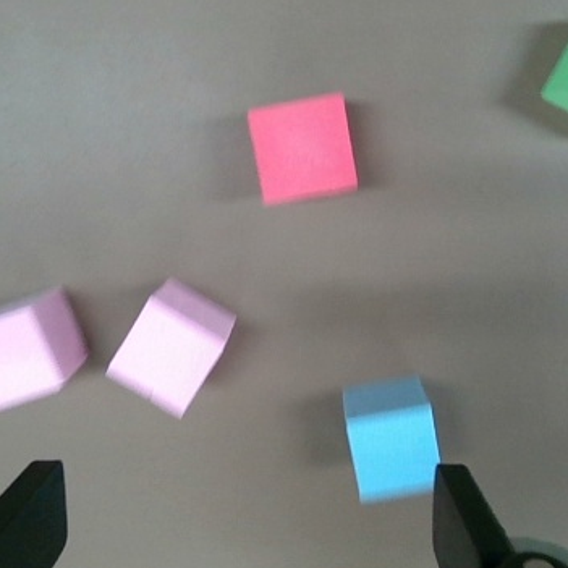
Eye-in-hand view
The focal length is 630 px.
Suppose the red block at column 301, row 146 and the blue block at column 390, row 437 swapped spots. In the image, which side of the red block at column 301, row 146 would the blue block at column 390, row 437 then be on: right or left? Left.
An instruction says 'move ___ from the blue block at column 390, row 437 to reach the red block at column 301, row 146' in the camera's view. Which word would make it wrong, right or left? Right.
